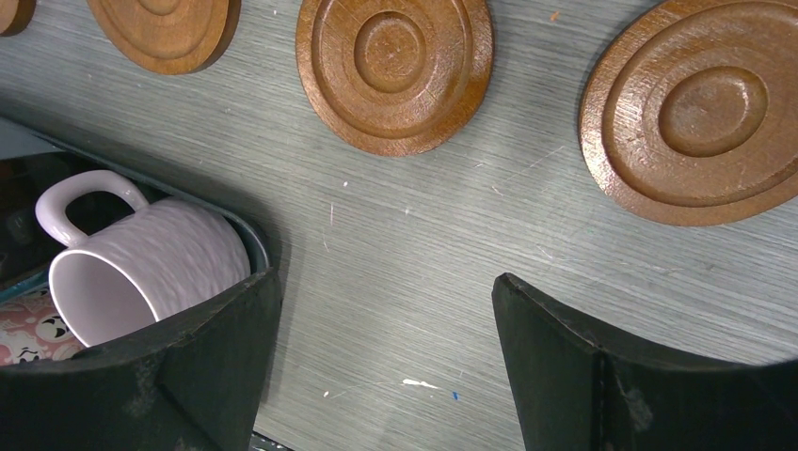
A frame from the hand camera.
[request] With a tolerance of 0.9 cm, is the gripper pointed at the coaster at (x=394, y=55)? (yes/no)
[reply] no
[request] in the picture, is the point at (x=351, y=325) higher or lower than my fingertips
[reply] lower
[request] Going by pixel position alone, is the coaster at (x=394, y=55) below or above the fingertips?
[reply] above
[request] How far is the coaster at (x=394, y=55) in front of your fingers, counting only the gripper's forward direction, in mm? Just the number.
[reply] 131
